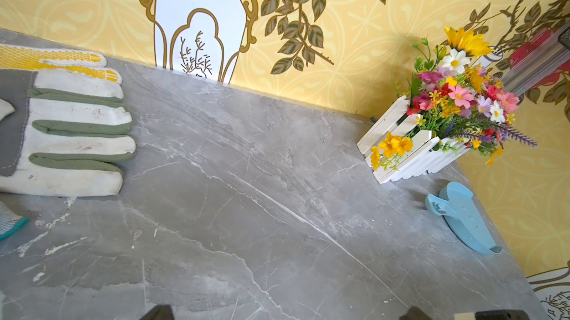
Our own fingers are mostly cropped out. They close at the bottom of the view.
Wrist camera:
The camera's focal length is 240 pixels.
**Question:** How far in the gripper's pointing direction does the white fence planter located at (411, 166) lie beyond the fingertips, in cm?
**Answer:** Something like 32.7 cm.

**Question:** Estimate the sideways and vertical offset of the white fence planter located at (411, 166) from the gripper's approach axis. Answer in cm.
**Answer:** You'd move 23.1 cm to the right and 7.7 cm down.

